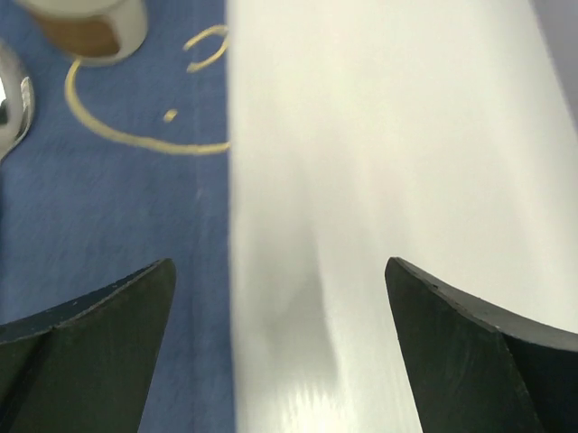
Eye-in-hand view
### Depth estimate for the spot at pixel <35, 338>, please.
Roughly 7.0 centimeters from the viewpoint.

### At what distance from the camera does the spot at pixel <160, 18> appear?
24.6 centimeters from the camera.

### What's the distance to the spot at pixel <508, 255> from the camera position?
24.0 centimeters from the camera.

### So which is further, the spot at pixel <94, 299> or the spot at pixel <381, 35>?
Looks like the spot at pixel <381, 35>.

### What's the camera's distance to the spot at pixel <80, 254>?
It's about 19.5 centimeters away.

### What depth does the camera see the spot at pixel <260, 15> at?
26.4 centimeters.

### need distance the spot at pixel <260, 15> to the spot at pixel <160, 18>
It's about 7.2 centimeters.

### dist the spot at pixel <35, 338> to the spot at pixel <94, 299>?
Around 2.9 centimeters.

